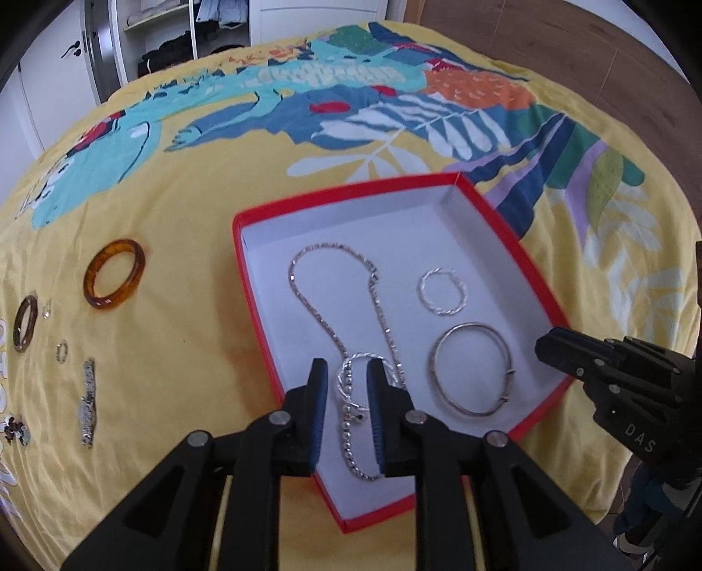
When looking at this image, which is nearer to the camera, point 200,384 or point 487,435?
point 487,435

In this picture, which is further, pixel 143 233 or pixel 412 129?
pixel 412 129

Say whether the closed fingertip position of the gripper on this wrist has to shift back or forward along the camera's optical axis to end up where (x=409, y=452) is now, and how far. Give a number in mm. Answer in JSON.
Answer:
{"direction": "back", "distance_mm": 64}

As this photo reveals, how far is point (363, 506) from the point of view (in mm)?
125

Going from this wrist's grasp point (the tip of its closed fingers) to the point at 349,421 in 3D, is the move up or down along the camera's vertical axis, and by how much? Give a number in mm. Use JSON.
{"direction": "down", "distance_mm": 41}

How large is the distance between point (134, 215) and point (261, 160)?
153 millimetres

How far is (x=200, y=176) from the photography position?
240 mm

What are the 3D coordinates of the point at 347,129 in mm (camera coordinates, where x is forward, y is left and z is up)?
(289, 0, 207)

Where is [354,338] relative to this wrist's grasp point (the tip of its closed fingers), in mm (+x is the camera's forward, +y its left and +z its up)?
(47, -5, 7)

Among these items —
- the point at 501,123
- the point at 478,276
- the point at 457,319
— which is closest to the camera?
the point at 457,319

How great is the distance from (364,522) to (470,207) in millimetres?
253

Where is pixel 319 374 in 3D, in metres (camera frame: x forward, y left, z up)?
(0.106, 0.012, -0.031)

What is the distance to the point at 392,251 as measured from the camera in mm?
214

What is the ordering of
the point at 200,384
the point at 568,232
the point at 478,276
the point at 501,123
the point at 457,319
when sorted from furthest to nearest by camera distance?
1. the point at 501,123
2. the point at 568,232
3. the point at 478,276
4. the point at 457,319
5. the point at 200,384

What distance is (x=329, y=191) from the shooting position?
0.624 feet

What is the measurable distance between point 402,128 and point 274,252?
0.252 m

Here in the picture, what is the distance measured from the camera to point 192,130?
29.4 cm

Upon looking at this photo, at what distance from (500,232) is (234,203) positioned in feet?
0.783

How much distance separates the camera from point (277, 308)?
0.595 ft

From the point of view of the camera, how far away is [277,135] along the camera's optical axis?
0.279 meters

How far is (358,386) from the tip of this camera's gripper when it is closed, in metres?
0.039

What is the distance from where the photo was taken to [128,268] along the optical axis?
18.6 centimetres

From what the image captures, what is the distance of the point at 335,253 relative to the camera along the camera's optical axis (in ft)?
0.678

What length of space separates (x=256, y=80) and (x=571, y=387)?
699mm

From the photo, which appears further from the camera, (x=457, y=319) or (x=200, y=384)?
(x=457, y=319)

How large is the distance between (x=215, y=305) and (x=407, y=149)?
0.266 meters

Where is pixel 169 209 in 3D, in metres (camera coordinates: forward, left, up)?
(0.218, 0.179, 0.087)
